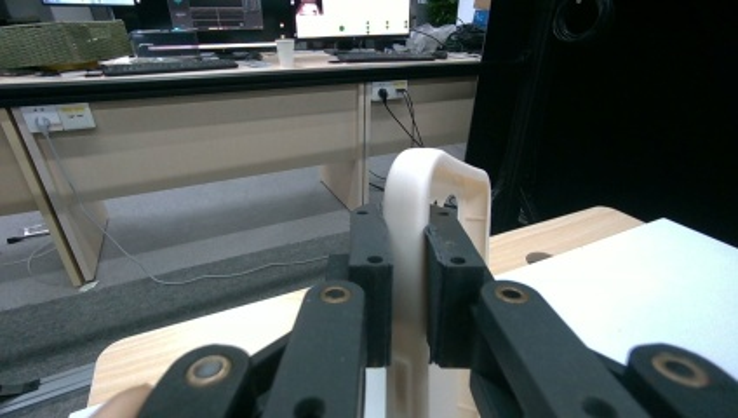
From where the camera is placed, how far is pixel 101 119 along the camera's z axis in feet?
3.940

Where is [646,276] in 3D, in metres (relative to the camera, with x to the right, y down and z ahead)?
(0.351, 0.085, 0.473)

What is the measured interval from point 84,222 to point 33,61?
57.4cm

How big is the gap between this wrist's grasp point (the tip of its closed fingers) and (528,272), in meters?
0.415

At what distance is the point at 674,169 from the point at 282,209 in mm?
1568

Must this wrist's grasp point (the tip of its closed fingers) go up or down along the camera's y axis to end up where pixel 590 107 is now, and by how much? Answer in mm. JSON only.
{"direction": "up", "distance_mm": 330}

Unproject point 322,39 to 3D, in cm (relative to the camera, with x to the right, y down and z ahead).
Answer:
(-21.5, -79.8, 176.8)

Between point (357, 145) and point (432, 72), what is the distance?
44.0cm

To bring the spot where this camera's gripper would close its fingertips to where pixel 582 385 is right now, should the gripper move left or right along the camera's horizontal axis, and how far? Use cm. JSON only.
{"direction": "right", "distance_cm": 1.9}

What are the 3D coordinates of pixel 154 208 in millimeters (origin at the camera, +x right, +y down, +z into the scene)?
(-1098, -5, 1922)

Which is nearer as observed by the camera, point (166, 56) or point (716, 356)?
point (716, 356)

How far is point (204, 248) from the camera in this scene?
1.631 m

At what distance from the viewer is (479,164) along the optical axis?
1506 mm

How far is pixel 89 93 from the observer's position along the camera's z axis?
89.6 cm

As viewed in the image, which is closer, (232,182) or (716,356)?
(716,356)

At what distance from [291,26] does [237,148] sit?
26.59 inches

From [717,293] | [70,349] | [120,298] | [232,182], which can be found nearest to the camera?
[717,293]

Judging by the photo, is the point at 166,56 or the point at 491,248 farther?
the point at 166,56

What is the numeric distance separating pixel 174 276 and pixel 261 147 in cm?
60.6

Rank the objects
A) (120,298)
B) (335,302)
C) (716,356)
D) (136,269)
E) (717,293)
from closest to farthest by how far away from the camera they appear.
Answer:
(335,302) → (716,356) → (717,293) → (120,298) → (136,269)

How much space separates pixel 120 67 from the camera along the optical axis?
49.34 inches

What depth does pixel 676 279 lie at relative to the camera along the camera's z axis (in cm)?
46.7

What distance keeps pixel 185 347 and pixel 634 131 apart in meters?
1.233

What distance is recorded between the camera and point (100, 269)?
149.3 cm

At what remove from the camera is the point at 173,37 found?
1557 millimetres

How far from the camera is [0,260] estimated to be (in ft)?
4.961

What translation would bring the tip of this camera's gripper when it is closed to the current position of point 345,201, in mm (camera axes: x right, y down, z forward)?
(-128, -48, 1810)
